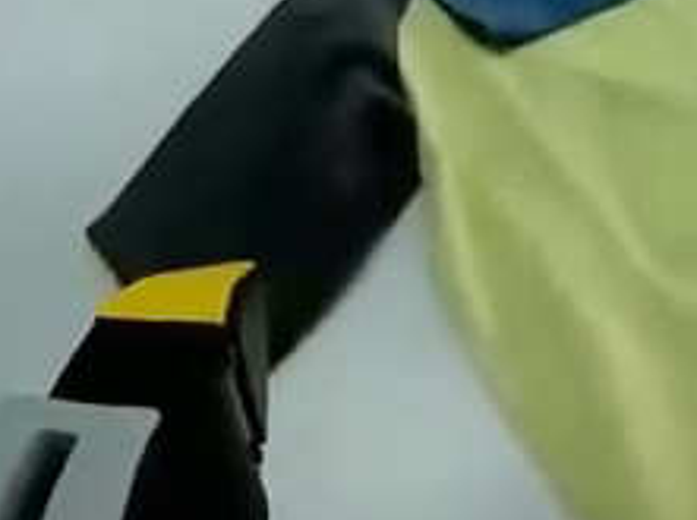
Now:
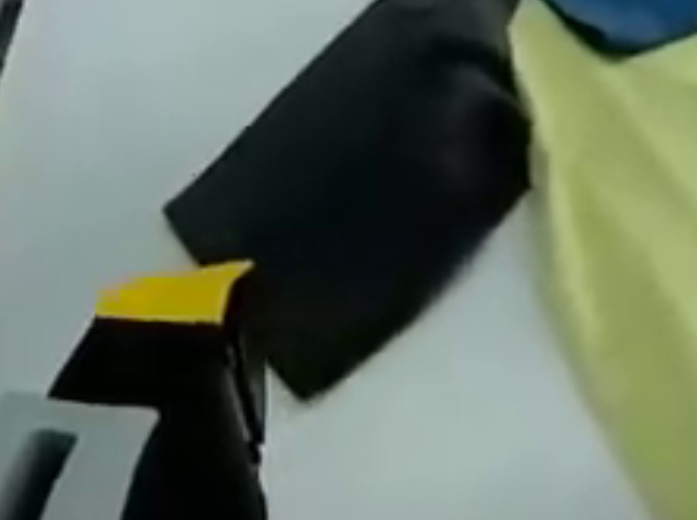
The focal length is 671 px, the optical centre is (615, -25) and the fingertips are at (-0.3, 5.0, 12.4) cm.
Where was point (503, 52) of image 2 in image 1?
[391, 51]
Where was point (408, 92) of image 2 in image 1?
[302, 101]
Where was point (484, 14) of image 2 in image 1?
[374, 15]
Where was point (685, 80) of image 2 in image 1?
[573, 67]
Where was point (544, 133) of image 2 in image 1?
[431, 132]
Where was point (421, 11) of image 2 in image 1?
[315, 16]
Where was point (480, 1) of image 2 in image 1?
[371, 2]
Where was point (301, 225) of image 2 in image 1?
[211, 239]
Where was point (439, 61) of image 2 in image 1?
[332, 66]
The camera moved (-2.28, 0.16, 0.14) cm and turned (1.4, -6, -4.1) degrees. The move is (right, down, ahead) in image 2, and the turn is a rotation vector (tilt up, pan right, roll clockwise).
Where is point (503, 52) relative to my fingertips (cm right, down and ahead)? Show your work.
Same point in image 1: (391, 51)
Lens distortion: too large to triangulate
Estimated depth ≈ 28.9 cm
Right of the camera = (x − centre x) × depth ÷ focal length = (503 − 615) × 28.9 ÷ 671 = -4.8 cm
Down from the camera = (y − centre y) × depth ÷ focal length = (52 − (-25)) × 28.9 ÷ 671 = 3.3 cm
Offset = (right, down, depth) − fingertips = (-4.8, 3.3, 28.9) − (-0.3, 5.0, 12.4) = (-4.5, -1.7, 16.5) cm
Between the fingers? no
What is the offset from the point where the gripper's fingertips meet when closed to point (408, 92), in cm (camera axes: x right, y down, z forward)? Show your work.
Same point in image 1: (302, 101)
Lens distortion: too large to triangulate
Estimated depth ≈ 28.2 cm
Right of the camera ≈ -9.1 cm
Down from the camera ≈ 5.1 cm
Offset = (right, down, depth) − fingertips = (-9.1, 5.1, 28.2) − (-0.3, 5.0, 12.4) = (-8.8, 0.1, 15.8) cm
Between the fingers? no
